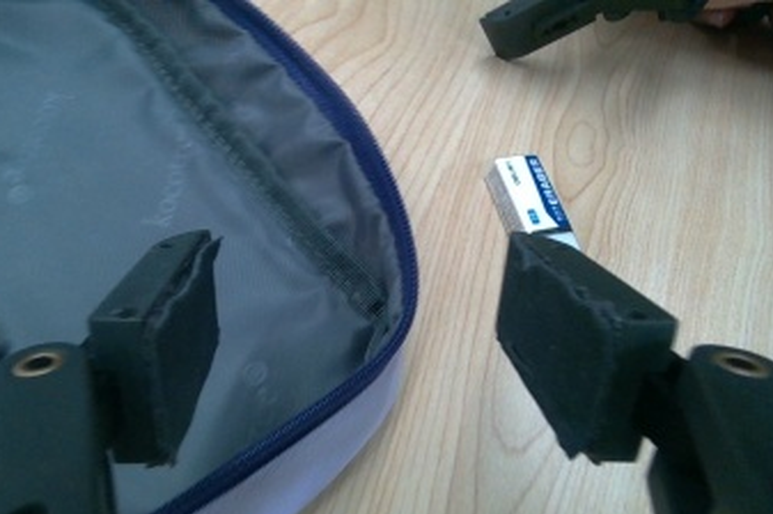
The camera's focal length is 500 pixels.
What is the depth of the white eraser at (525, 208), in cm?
16.7
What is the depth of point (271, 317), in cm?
14.5
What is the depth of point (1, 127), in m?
0.163
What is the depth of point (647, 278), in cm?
17.9
